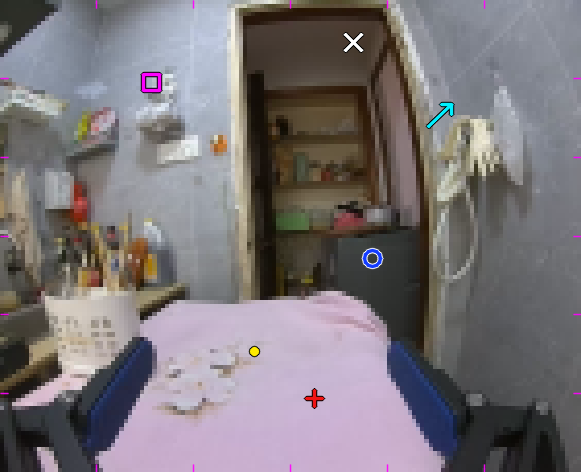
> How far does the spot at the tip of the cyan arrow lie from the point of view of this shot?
890 mm
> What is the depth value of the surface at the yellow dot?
416 mm
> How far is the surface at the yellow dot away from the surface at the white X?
2238 mm
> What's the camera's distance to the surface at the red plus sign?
276 mm
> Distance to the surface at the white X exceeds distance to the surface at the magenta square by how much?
793 mm
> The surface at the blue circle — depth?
1313 mm
